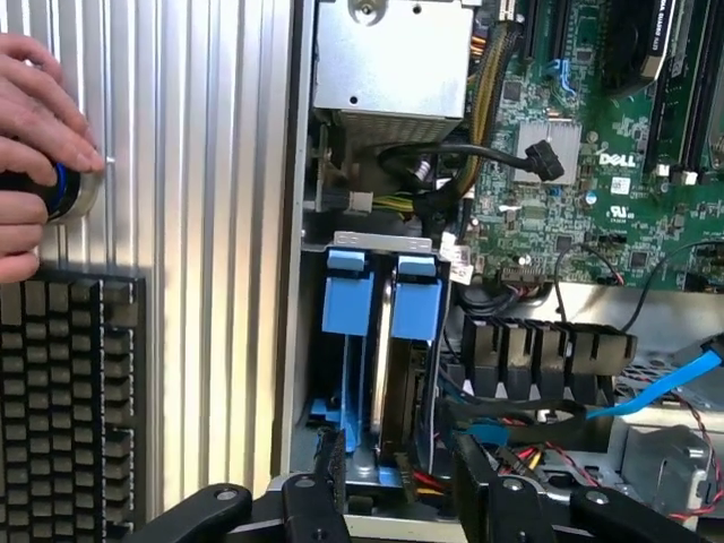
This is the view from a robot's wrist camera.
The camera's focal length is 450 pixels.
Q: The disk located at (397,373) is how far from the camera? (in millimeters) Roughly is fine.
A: Looking through the camera, the disk located at (397,373) is about 219 mm away.
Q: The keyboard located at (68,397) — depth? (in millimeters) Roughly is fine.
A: Looking through the camera, the keyboard located at (68,397) is about 352 mm away.
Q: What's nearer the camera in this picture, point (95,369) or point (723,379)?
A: Comparing point (95,369) and point (723,379), the smaller distance from the camera belongs to point (723,379).
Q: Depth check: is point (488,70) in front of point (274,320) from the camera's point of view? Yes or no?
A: Yes
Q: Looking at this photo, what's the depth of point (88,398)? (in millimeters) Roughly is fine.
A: Along the camera's viewing axis, point (88,398) is 354 mm out.
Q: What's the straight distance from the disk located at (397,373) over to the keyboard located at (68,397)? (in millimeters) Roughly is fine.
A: The disk located at (397,373) and the keyboard located at (68,397) are 289 mm apart.
